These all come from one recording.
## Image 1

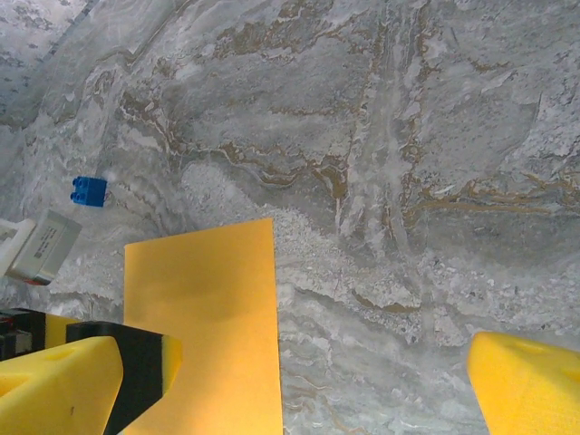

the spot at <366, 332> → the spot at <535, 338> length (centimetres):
8.1
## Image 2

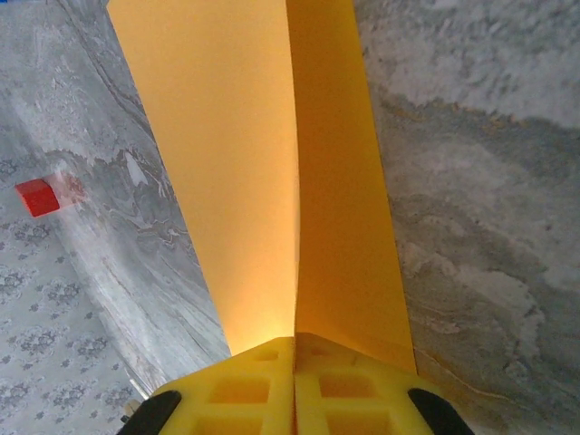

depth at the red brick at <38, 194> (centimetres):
41.4
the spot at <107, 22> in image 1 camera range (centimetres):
44.3
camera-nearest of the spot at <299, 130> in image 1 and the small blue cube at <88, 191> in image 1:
spot at <299, 130> in image 1
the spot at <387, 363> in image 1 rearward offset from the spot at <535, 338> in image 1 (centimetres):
3.8
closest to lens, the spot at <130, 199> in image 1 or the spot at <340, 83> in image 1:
spot at <340, 83> in image 1
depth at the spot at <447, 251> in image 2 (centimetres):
6.6
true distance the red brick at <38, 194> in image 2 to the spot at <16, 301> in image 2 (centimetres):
27.9
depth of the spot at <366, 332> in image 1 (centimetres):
20.3
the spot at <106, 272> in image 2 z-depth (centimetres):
37.5
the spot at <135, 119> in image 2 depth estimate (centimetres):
15.0
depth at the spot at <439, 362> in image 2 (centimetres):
7.9
